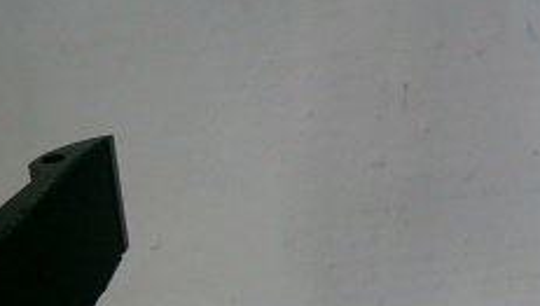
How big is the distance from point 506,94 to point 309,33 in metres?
0.111

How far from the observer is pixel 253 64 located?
26.1 cm

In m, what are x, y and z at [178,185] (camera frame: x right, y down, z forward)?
(-0.049, 0.017, 0.282)

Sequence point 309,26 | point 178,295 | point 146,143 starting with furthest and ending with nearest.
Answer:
point 178,295 > point 146,143 > point 309,26

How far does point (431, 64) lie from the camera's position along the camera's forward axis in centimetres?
25.9

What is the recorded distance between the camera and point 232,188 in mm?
282

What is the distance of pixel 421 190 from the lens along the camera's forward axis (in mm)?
280

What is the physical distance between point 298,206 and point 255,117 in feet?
0.182

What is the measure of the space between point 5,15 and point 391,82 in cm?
19.7

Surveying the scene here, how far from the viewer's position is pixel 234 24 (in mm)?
255

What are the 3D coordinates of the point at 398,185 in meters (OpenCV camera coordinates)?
(0.072, 0.018, 0.280)

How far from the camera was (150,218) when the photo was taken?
28.8cm

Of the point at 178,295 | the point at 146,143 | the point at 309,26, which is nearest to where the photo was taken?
the point at 309,26

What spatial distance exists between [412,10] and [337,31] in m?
0.040

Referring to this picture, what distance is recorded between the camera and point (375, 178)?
0.279m

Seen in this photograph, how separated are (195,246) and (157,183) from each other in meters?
0.042

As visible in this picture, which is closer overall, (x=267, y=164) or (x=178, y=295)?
(x=267, y=164)

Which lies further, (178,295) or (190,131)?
(178,295)

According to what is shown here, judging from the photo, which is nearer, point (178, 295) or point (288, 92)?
point (288, 92)

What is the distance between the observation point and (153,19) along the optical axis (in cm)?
25.6

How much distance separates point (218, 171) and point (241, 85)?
0.162ft

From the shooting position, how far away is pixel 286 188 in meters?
0.281

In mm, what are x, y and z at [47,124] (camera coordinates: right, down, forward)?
(-115, -15, 274)
